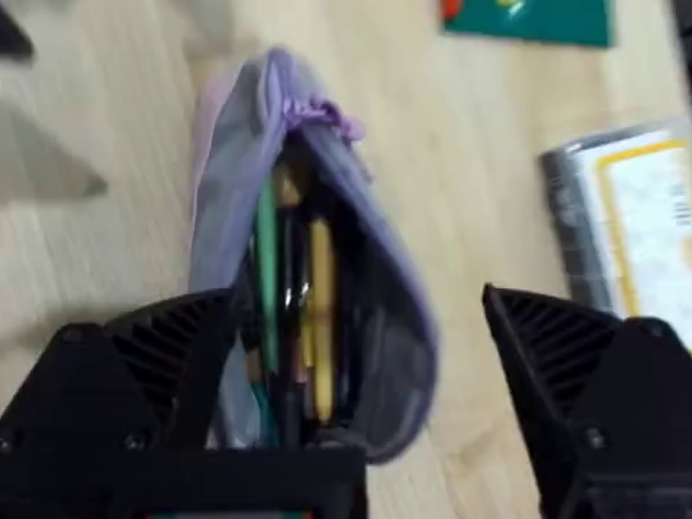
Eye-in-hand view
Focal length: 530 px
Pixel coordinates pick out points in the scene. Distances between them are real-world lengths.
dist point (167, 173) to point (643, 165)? 32.3 cm.
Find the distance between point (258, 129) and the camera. 22.8 cm.
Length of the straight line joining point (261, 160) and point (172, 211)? 10.1 cm.
